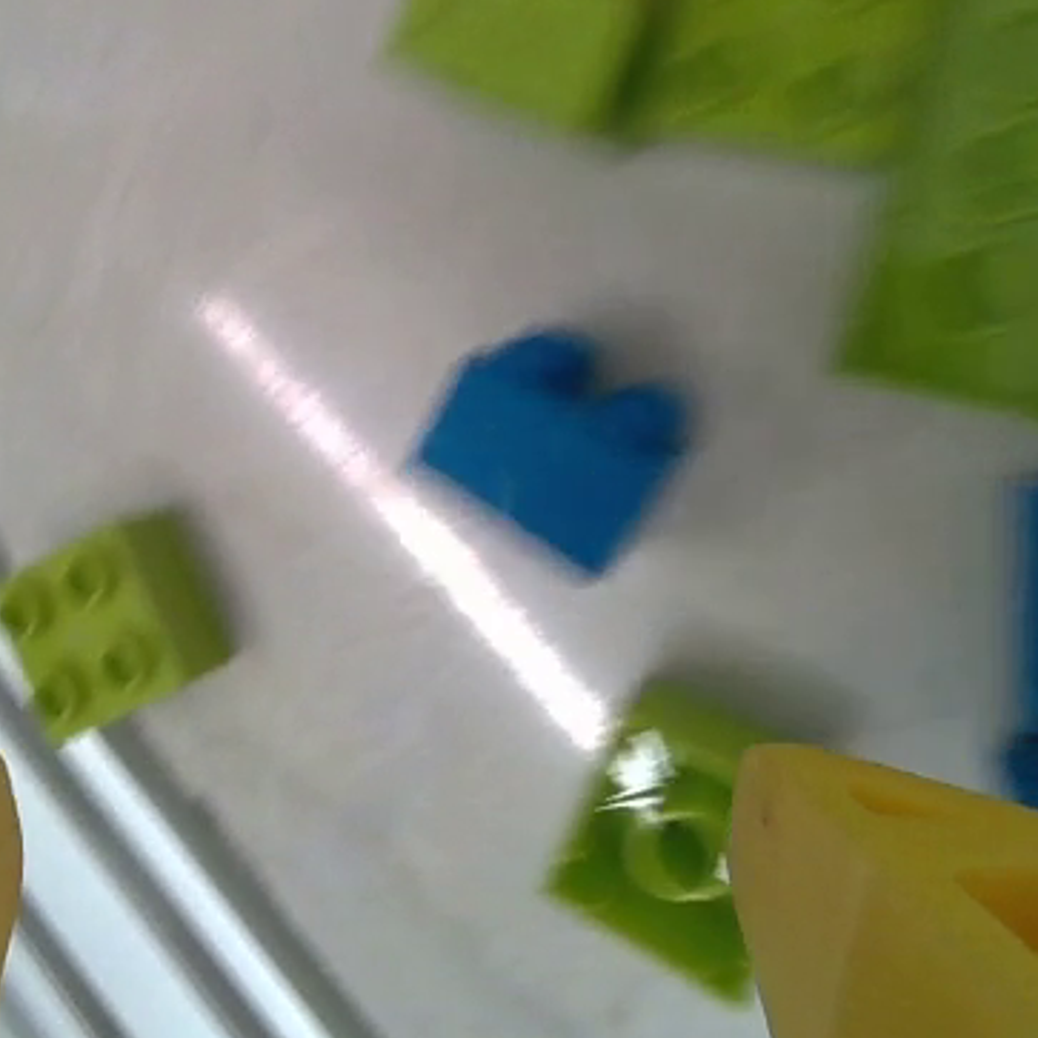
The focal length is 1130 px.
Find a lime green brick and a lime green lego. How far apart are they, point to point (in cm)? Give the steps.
Lime green brick: at (999, 281), depth ~ 14.8 cm
Lime green lego: at (115, 624), depth ~ 19.9 cm
Offset across the image ~ 13.9 cm
Depth offset = 19.9 - 14.8 = 5.1 cm
Total distance = sqrt(offset across the image**2 + depth offset**2) = sqrt(13.9**2 + 5.1**2) = 14.8 cm
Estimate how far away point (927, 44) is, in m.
0.148
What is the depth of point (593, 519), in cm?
15.0
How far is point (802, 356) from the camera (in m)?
0.167
